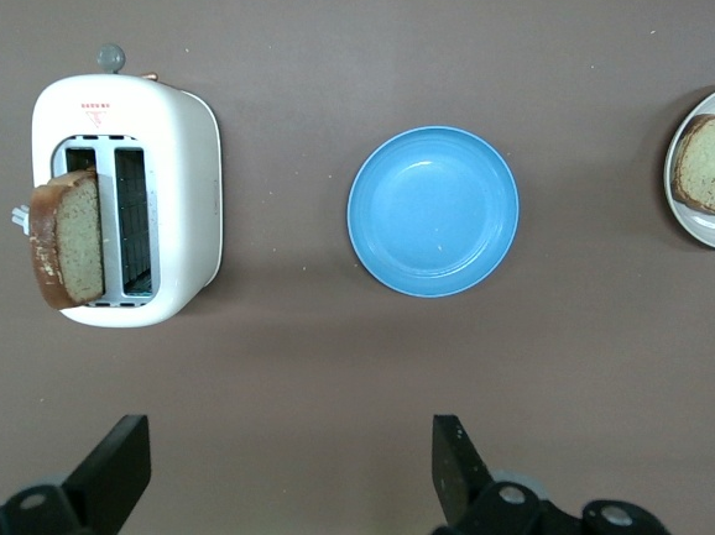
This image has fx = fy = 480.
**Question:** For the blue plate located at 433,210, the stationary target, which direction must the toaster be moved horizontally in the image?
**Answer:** Right.

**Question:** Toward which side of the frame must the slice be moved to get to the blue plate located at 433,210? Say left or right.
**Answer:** Right.

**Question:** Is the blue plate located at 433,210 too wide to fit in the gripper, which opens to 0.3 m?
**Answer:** No.

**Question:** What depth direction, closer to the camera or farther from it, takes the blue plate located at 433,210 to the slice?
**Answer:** Closer.

